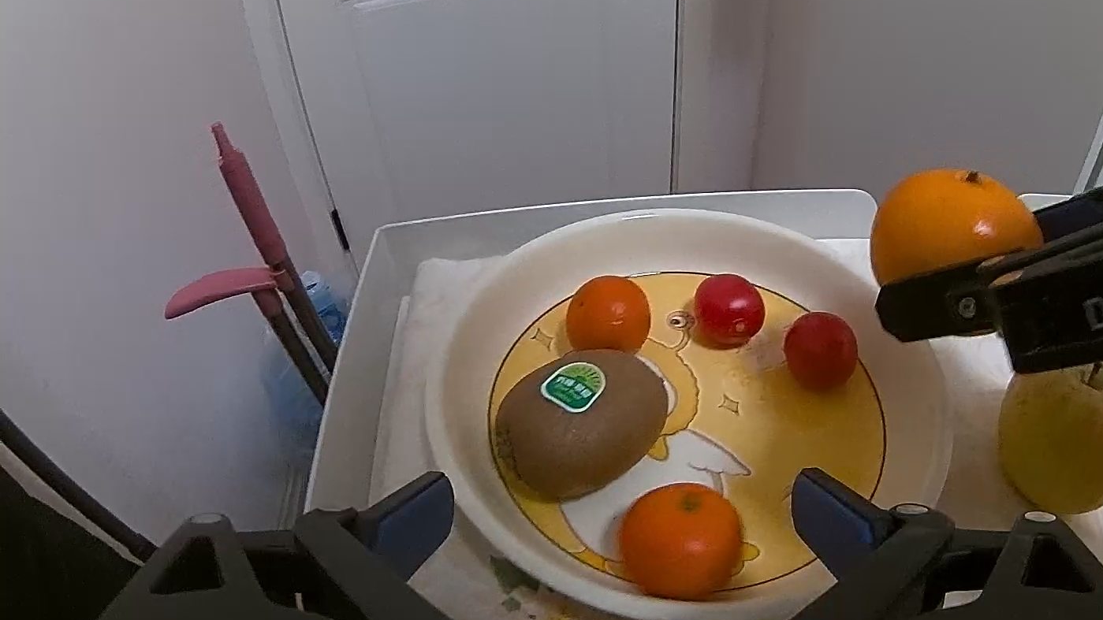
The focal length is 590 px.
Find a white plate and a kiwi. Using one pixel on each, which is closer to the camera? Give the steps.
White plate: at (473, 350), depth ≈ 23.4 cm
Kiwi: at (579, 421), depth ≈ 18.7 cm
Depths: 18.7 < 23.4
Answer: kiwi
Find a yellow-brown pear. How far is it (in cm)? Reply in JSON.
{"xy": [1071, 437], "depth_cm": 16.8}
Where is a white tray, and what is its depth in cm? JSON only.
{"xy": [355, 350], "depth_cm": 22.2}
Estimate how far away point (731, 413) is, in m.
0.235
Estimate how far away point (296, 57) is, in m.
0.914
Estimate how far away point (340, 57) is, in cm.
94.2
